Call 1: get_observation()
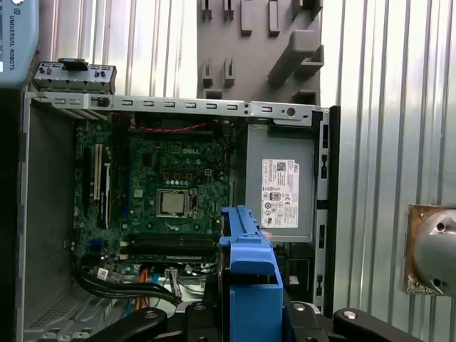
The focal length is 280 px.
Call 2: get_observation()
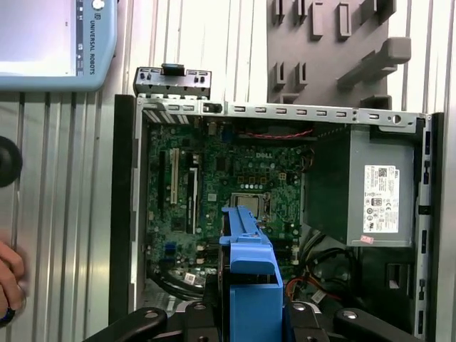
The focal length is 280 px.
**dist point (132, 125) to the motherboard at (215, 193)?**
approx. 7.6 inches

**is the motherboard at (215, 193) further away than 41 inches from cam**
no

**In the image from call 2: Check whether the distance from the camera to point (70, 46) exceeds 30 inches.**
no

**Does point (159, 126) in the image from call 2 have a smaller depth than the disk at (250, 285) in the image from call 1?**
no

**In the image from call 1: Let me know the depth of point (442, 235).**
approx. 17.6 inches

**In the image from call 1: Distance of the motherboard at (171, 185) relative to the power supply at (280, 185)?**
approx. 7.7 inches

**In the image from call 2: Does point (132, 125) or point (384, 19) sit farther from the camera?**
point (384, 19)

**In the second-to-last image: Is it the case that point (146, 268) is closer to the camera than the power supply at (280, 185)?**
no

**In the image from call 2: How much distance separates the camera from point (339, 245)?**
approx. 18.6 inches

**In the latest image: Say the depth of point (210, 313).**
approx. 4.0 inches

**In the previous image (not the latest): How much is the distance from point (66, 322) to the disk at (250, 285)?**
approx. 12.9 inches

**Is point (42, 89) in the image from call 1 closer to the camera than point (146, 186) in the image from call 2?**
yes

